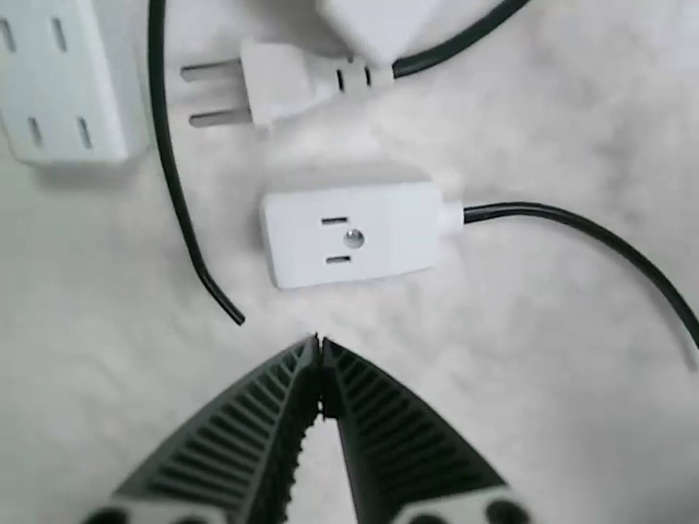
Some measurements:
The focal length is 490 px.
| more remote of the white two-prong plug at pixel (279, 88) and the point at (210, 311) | point at (210, 311) |
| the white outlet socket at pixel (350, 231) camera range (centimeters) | 13.5 |
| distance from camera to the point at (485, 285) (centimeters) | 16.5 |
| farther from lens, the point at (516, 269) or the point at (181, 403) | point at (181, 403) |
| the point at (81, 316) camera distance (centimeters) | 16.9 |
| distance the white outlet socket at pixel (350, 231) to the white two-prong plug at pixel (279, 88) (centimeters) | 4.1 |
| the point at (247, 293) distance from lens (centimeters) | 16.6 |
